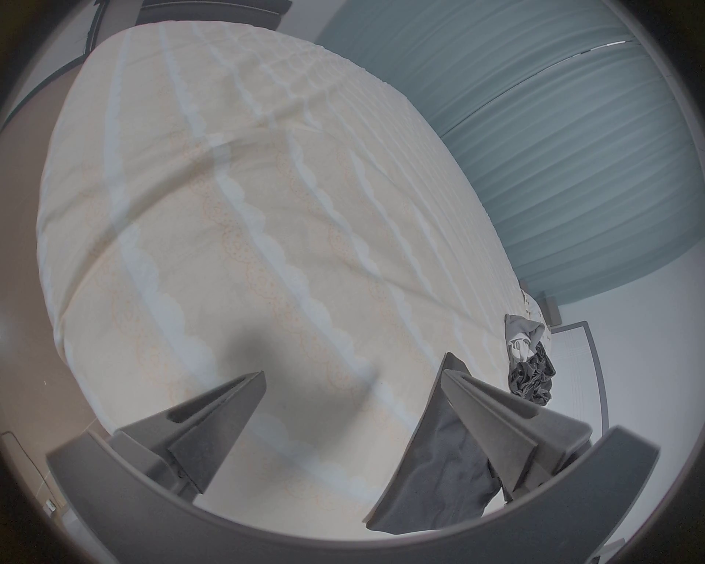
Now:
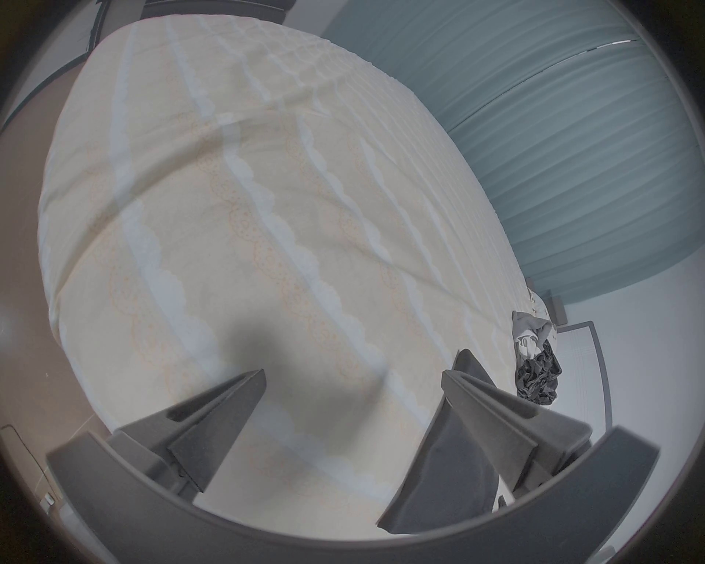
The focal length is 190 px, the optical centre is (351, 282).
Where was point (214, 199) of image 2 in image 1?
[207, 222]
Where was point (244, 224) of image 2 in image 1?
[237, 246]
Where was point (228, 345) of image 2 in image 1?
[226, 362]
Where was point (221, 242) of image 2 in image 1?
[216, 265]
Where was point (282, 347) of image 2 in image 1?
[275, 362]
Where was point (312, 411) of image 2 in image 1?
[304, 420]
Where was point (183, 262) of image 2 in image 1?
[180, 285]
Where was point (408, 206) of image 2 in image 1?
[398, 217]
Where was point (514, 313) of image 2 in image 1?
[507, 316]
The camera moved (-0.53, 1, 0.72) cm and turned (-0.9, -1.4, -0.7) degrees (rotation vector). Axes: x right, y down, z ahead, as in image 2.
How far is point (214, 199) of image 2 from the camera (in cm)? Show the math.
Match in image 1: (207, 222)
Lens distortion: too large to triangulate
Estimated depth ≈ 9.6 cm
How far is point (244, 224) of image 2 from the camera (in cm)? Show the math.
Match in image 1: (237, 246)
Lens distortion: too large to triangulate
Estimated depth ≈ 10.6 cm
